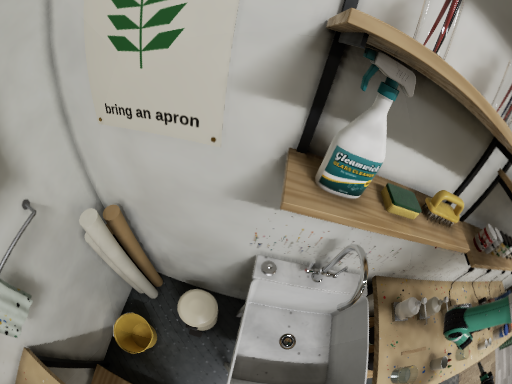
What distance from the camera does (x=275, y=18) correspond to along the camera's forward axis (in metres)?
0.274

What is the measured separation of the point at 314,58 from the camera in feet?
1.037

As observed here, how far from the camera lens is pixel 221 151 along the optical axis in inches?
20.26

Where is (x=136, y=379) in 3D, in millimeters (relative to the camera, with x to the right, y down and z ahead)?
(-858, 1346, 825)

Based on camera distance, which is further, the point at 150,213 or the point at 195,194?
the point at 150,213

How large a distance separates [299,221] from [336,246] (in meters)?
0.210

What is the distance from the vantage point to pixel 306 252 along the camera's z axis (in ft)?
2.561

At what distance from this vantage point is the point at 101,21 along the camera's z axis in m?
0.272

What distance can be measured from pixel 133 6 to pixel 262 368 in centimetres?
139.2

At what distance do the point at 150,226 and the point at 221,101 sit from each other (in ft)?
2.478

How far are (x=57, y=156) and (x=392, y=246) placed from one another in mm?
1378

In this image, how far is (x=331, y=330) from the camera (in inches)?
35.39

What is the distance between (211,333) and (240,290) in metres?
0.433

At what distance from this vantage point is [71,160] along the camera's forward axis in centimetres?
60.3

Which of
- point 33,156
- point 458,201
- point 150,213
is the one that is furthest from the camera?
point 150,213

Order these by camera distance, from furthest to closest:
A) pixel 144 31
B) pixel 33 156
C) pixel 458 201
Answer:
pixel 33 156
pixel 458 201
pixel 144 31

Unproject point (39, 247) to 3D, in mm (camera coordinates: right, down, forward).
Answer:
(-876, 225, 461)

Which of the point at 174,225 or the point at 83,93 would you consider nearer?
the point at 83,93

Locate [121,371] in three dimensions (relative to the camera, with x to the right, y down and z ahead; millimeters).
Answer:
(-983, 1312, 827)

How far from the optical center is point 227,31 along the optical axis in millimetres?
303

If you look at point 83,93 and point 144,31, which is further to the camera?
point 83,93

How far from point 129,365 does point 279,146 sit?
1.736 m

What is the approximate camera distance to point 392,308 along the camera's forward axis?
71.4 centimetres
